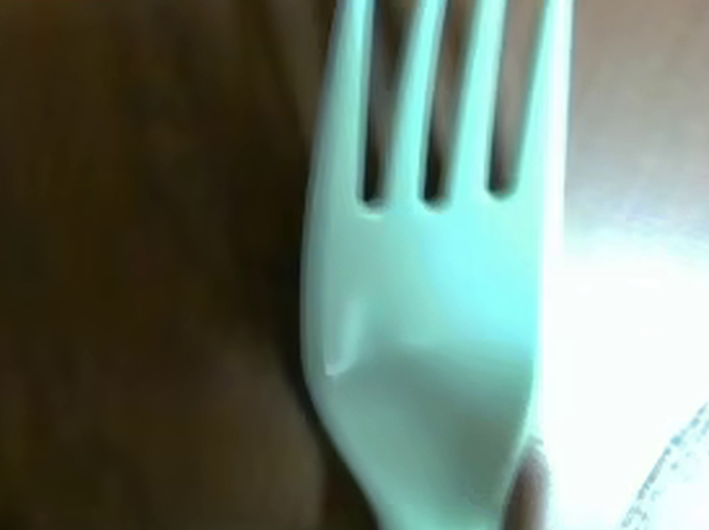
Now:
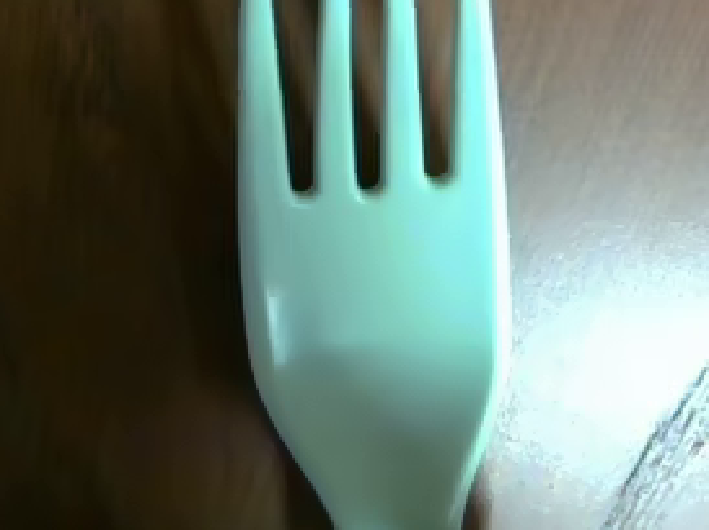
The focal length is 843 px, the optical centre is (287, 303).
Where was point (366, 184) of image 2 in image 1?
[430, 197]
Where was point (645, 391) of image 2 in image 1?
[668, 399]
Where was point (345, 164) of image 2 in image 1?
[413, 178]
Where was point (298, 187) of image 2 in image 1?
[367, 199]
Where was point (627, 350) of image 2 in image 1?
[654, 360]
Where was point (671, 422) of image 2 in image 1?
[689, 429]
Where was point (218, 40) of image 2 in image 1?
[290, 52]
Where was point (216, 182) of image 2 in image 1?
[278, 189]
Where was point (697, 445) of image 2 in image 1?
out of view
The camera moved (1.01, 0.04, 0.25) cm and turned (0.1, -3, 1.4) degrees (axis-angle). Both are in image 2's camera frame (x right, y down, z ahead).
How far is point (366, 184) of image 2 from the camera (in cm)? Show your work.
Same point in image 1: (430, 197)
Lens distortion: small
Without the rotation = (430, 197) rotated by (-0.1, 3, -1.4) degrees = (473, 193)
Parallax in x = 473 - 366 = 107 px
Pixels from centre = 473 - 287 = 186 px
Depth = (focal length * move right - pixels from centre * move ahead) / parallax = (843 * 1.01 - 186 * 0.25) / 107 = (851.43 - 46.5) / 107 = 804.93 / 107 = 7.5 cm
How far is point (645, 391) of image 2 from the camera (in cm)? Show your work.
Same point in image 1: (668, 399)
Lens distortion: small
Without the rotation = (668, 399) rotated by (-0.1, 3, -1.4) degrees = (725, 393)
Parallax in x = 725 - 645 = 80 px
Pixels from centre = 725 - 287 = 438 px
Depth = (focal length * move right - pixels from centre * move ahead) / parallax = (843 * 1.01 - 438 * 0.25) / 80 = (851.43 - 109.5) / 80 = 741.93 / 80 = 9.3 cm
